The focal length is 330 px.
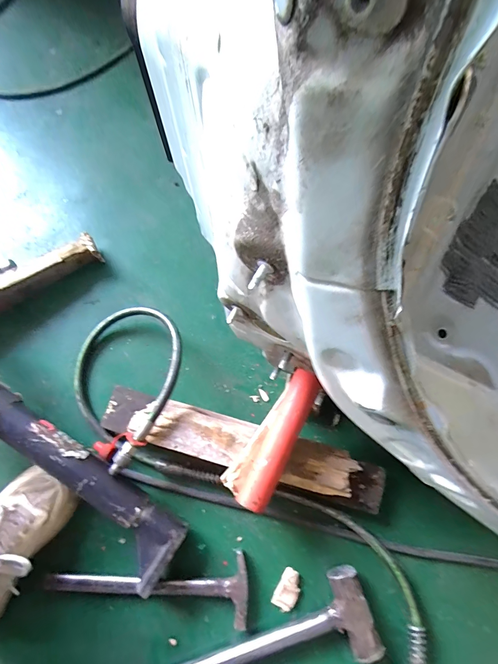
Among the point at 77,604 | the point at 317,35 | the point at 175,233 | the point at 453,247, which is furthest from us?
the point at 175,233

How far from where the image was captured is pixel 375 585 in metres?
0.466

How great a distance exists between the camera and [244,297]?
29.2 centimetres

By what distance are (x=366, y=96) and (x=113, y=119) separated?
87.7 cm

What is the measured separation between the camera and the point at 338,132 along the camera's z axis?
0.117 meters

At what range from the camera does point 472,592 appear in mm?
470

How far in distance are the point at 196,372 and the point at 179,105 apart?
0.392 metres

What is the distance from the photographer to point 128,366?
57.9 cm

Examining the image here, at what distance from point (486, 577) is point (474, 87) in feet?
2.393

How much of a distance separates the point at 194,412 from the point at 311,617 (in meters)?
0.337

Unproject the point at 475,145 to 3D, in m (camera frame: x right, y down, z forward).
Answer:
(0.327, -0.265, 0.524)

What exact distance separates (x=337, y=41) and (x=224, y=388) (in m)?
0.509

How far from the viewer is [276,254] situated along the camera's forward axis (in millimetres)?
203

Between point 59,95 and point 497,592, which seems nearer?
point 497,592

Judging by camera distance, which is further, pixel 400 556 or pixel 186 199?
pixel 186 199

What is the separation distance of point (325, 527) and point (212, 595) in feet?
0.645

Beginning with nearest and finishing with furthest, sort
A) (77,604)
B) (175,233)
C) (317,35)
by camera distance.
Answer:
1. (317,35)
2. (77,604)
3. (175,233)

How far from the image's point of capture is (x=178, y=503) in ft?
1.629

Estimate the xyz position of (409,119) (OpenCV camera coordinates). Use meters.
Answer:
(0.047, -0.061, 0.106)

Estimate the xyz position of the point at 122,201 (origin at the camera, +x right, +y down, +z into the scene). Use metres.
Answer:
(-0.268, -0.266, 0.708)

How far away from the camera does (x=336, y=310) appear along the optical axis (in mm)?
174

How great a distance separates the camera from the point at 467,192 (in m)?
0.512

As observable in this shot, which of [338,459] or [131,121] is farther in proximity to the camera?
[131,121]
